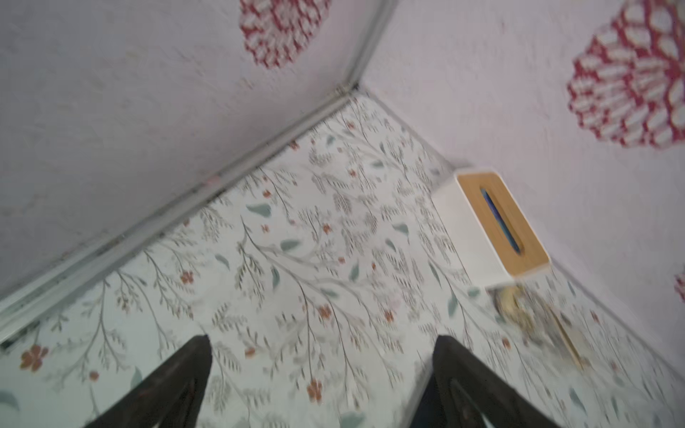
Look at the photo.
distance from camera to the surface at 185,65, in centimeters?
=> The surface at 185,65 lies at roughly 25.2 centimetres from the camera.
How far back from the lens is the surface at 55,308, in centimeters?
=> Looking through the camera, the surface at 55,308 is about 21.9 centimetres away.
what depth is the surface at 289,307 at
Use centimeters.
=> From the lens, the surface at 289,307 is about 28.2 centimetres away.
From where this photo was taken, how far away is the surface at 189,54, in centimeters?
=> The estimated depth of the surface at 189,54 from the camera is 24.7 centimetres.
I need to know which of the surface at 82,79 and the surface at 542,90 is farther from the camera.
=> Between the surface at 82,79 and the surface at 542,90, the greater distance from the camera belongs to the surface at 542,90.
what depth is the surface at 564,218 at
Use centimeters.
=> The distance from the camera to the surface at 564,218 is 45.9 centimetres.
